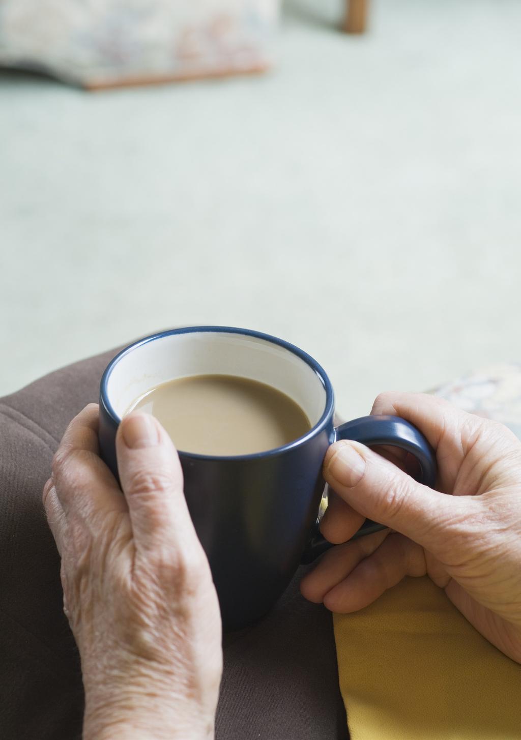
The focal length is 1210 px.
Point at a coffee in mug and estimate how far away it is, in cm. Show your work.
Position in the image: (224, 414)
Endpoints: (133, 403), (310, 424)
Apparent size = sqrt((310 - 133)^2 + (424 - 403)^2) = 178 px
Real size ≈ 7.2 cm
Distance from the camera = focal length * real size / apparent size = 1210 * 7.2 / 178 = 48.9 cm
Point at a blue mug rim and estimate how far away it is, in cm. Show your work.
Position in the image: (244, 332)
Endpoints: (107, 367), (333, 403)
Apparent size = sqrt((333 - 107)^2 + (403 - 367)^2) = 229 px
Real size ≈ 8.7 cm
Distance from the camera = focal length * real size / apparent size = 1210 * 8.7 / 229 = 46.0 cm
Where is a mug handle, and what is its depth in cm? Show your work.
Position in the image: (370, 439)
Endpoints: (306, 563), (407, 421)
Apparent size = sqrt((407 - 306)^2 + (563 - 421)^2) = 174 px
Real size ≈ 6.7 cm
Distance from the camera = focal length * real size / apparent size = 1210 * 6.7 / 174 = 46.6 cm
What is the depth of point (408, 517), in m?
0.46
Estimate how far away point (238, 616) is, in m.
0.47
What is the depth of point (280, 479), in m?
0.43
